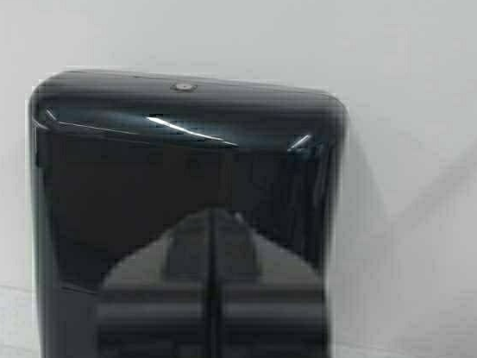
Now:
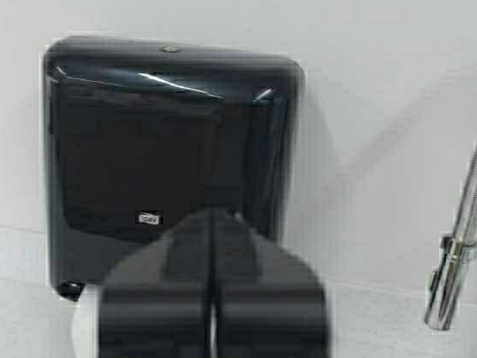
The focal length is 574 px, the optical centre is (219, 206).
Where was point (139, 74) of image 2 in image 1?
[146, 118]
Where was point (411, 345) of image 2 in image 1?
out of view
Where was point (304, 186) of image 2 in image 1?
[345, 242]
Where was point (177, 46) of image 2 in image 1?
[192, 81]
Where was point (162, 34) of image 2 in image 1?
[174, 65]
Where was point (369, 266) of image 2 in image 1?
[422, 335]
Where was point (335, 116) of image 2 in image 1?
[381, 160]
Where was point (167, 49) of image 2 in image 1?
[180, 87]
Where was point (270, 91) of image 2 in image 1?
[308, 137]
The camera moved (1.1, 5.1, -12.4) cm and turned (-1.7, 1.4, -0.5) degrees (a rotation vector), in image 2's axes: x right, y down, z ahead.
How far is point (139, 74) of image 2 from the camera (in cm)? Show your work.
In image 1: (146, 118)
Lens distortion: small
With the camera's turn undone = (146, 118) rotated by (1.7, -1.4, 0.5) degrees = (132, 99)
Disparity in y = 99 - 74 = 25 px
Pixels from centre = 99 - 206 = -107 px
Depth = (focal length * move down - pixels from centre * move ahead) / disparity = (574 * 5.1 - (-107) * (-12.4)) / 25 = (2927.4 - 1326.8) / 25 = 1600.6 / 25 = 64.0 cm
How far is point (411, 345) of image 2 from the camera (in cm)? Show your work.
In image 1: out of view, so can't triangulate
Depth ≈ 84.7 cm
